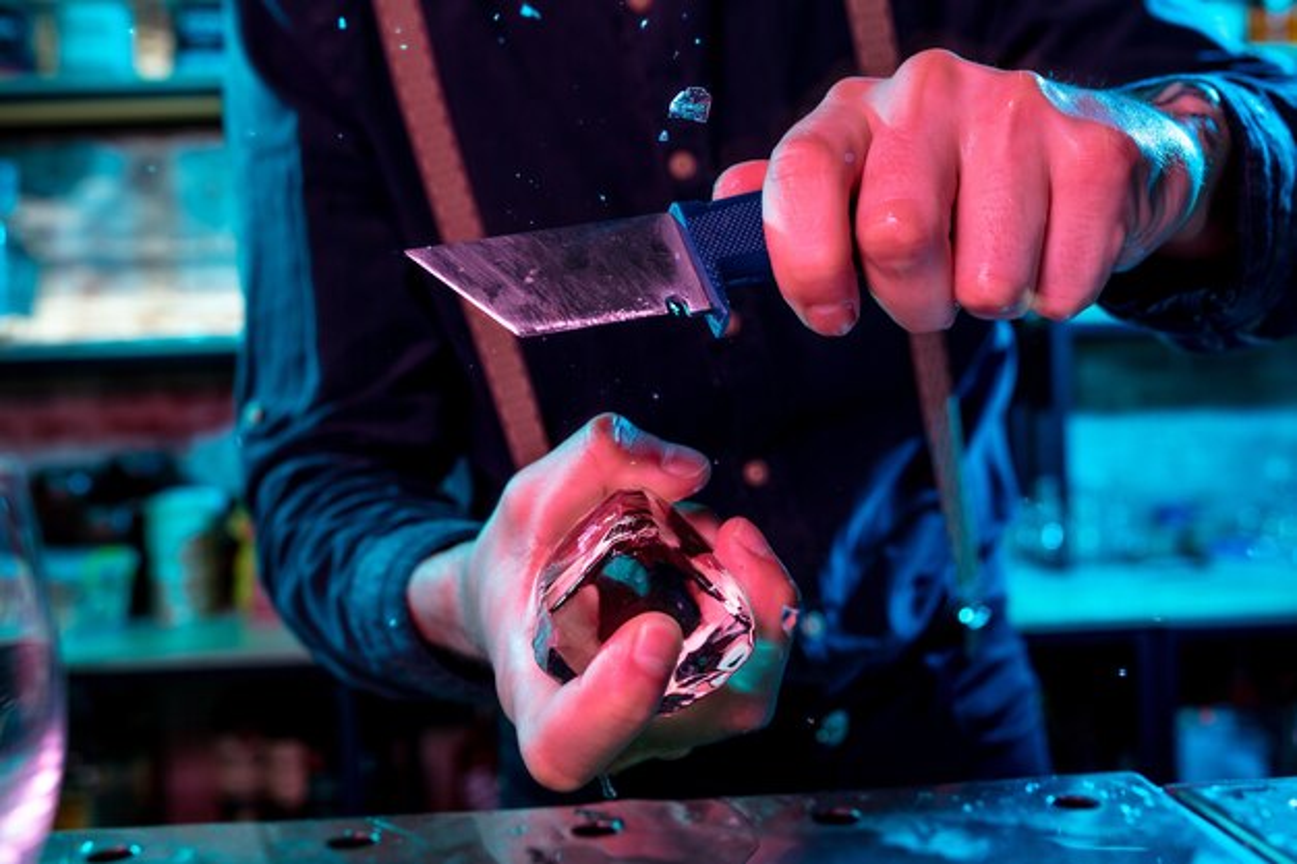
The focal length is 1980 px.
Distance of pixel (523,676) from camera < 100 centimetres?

yep

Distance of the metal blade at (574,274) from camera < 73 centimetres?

yep

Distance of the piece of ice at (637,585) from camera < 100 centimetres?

yep

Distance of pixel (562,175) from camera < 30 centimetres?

nope

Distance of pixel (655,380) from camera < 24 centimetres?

nope

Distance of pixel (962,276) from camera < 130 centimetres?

yep

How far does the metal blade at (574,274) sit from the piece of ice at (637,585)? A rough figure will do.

8 centimetres

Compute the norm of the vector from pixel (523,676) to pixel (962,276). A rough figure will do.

17 centimetres

